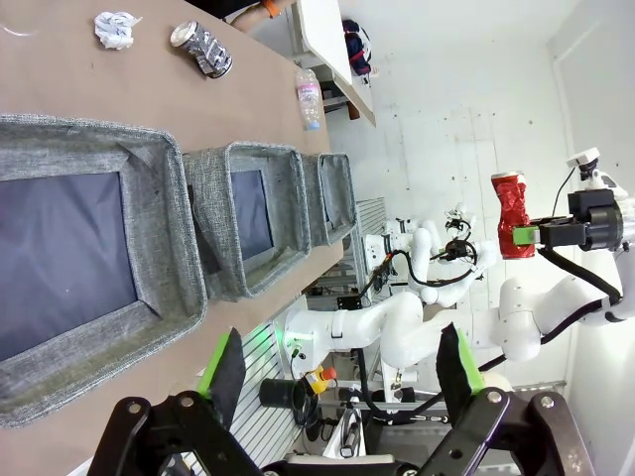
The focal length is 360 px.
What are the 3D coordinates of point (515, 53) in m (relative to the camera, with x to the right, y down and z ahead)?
(1.951, -1.916, 2.898)

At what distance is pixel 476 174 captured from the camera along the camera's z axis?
10.976ft

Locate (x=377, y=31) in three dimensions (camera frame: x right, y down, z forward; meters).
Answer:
(0.479, -1.817, 2.693)

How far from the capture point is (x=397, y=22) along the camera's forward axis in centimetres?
252.7

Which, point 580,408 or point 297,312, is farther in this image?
point 580,408

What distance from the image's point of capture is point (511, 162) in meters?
3.198

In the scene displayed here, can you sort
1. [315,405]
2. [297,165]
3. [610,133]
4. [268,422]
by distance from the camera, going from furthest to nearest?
1. [610,133]
2. [315,405]
3. [268,422]
4. [297,165]

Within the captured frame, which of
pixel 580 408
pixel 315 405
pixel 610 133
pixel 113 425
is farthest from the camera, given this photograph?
pixel 580 408

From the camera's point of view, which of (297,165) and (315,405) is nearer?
(297,165)

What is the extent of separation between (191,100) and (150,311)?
330mm

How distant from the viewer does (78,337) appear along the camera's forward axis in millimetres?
302

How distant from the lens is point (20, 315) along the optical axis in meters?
0.242

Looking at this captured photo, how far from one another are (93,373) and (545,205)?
3.845 metres

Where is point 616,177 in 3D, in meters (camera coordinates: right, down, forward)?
(2.423, -0.545, 2.206)

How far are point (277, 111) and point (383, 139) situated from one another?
2973mm

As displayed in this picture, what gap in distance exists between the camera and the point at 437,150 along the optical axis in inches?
134.91

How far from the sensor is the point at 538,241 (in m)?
0.425

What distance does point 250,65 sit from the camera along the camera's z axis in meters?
0.692

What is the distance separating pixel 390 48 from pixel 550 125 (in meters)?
1.774

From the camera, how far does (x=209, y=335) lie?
52.2 cm

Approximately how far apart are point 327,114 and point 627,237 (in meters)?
3.617

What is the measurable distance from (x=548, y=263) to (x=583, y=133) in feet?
4.565

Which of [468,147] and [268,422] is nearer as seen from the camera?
[268,422]
